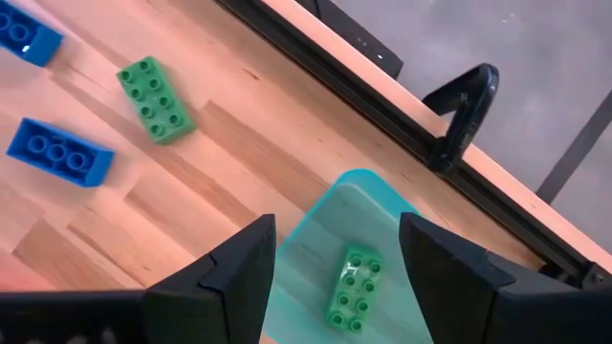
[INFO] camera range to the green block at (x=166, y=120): 10 in
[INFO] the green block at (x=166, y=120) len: 3 in
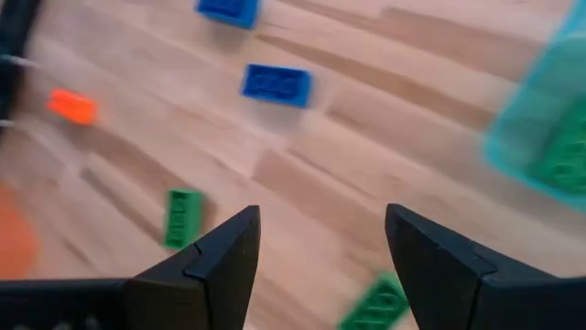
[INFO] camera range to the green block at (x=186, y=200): 13 in
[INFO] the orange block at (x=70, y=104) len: 3 in
